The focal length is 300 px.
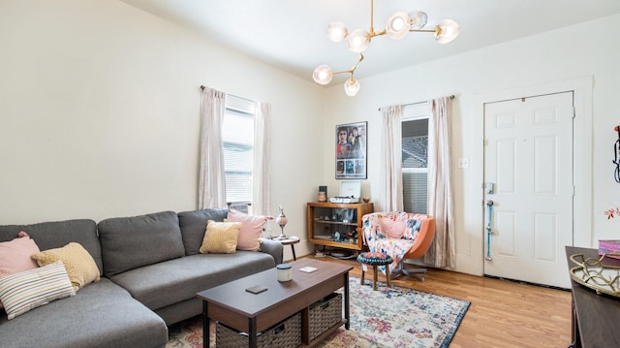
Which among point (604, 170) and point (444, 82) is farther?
point (444, 82)

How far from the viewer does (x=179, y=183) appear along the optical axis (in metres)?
3.24

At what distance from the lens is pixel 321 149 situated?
17.1ft

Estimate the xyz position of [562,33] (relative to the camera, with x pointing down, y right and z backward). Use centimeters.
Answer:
(-153, 275, -328)

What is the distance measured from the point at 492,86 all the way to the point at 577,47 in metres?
0.83

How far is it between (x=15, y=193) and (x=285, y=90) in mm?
3253

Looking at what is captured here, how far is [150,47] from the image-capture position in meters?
3.02

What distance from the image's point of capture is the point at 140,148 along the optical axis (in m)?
2.95

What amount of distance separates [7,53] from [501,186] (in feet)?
16.1

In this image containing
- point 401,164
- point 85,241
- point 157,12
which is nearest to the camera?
point 85,241

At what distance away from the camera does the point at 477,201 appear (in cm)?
379

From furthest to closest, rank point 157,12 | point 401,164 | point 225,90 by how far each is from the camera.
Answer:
1. point 401,164
2. point 225,90
3. point 157,12

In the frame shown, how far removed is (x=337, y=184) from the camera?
16.7 feet

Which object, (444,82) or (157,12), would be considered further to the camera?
(444,82)

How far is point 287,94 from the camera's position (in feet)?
15.0

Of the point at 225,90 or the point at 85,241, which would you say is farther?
the point at 225,90

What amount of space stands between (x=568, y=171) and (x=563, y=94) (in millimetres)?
837

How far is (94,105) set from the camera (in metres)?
2.64

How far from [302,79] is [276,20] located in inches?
70.6

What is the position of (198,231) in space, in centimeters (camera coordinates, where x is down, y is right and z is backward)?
(58, -113, -304)

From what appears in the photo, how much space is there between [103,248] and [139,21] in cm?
214

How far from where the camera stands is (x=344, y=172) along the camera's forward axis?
5.01 meters

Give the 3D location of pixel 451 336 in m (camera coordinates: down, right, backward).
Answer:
(1.24, 1.08, -2.28)
